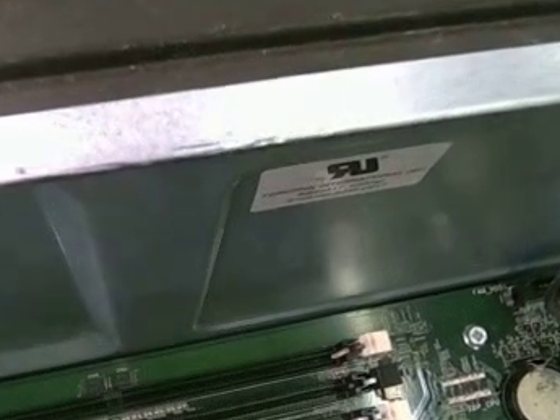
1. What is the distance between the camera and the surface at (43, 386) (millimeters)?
Around 183 millimeters.
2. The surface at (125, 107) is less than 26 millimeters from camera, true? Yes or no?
No
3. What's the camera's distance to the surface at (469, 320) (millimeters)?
It's roughly 218 millimeters from the lens.
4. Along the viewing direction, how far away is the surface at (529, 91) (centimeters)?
Roughly 6.6 centimeters.
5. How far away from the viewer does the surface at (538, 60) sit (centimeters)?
The surface at (538, 60) sits about 6.7 centimeters away.
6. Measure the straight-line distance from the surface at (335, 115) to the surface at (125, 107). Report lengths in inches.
~0.8 inches
